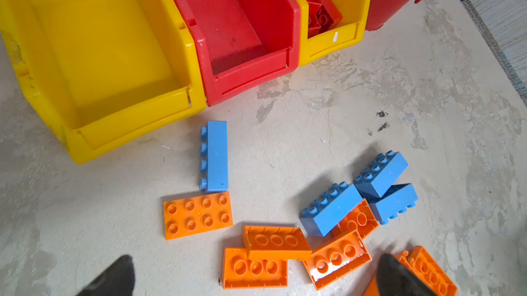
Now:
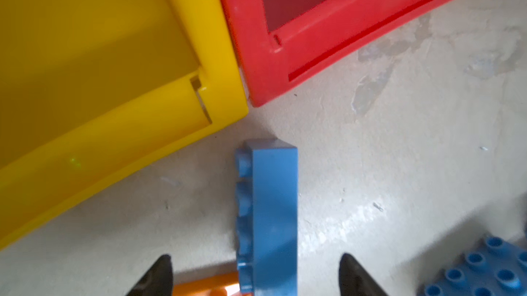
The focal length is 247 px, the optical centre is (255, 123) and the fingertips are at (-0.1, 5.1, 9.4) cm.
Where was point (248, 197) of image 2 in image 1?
[206, 143]
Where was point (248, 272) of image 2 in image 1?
[205, 177]
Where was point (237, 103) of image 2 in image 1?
[201, 103]
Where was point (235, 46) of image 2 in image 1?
[202, 78]
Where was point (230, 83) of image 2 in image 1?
[200, 92]
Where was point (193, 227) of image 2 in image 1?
[177, 171]
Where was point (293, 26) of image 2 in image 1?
[222, 74]
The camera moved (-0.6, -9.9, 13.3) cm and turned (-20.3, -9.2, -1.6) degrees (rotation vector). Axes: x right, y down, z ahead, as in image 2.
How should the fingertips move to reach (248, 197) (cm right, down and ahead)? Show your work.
Match in image 1: (206, 143)
Lens distortion: small
Without the rotation = (206, 143) rotated by (20.3, 9.2, 1.6) degrees = (246, 53)
Shift in y = 53 - 197 = -144 px
Pixels from centre = 53 - 123 = -70 px
Depth = (focal length × move down - pixels from centre × move ahead) / shift = (247 × (-9.9) - (-70) × 13.3) / (-144) = (-2445.3 - (-931)) / (-144) = -1514.3 / (-144) = 10.5 cm
Right of the camera ≈ -0.3 cm
Down from the camera ≈ 3.0 cm
Offset = (right, down, depth) - fingertips = (-0.3, 3.0, 10.5) - (-0.1, 5.1, 9.4) = (-0.2, -2.1, 1.1) cm
Is that point where the fingertips would close? no
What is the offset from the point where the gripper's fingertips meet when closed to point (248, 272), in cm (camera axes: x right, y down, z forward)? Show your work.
Match in image 1: (205, 177)
Lens distortion: small
Without the rotation = (205, 177) rotated by (20.3, 9.2, 1.6) degrees = (246, 87)
Shift in y = 87 - 272 = -185 px
Pixels from centre = 87 - 123 = -36 px
Depth = (focal length × move down - pixels from centre × move ahead) / shift = (247 × (-9.9) - (-36) × 13.3) / (-185) = (-2445.3 - (-478.8)) / (-185) = -1966.5 / (-185) = 10.6 cm
Right of the camera ≈ -0.3 cm
Down from the camera ≈ 6.0 cm
Offset = (right, down, depth) - fingertips = (-0.3, 6.0, 10.6) - (-0.1, 5.1, 9.4) = (-0.2, 0.9, 1.2) cm
Is that point where the fingertips would close? maybe
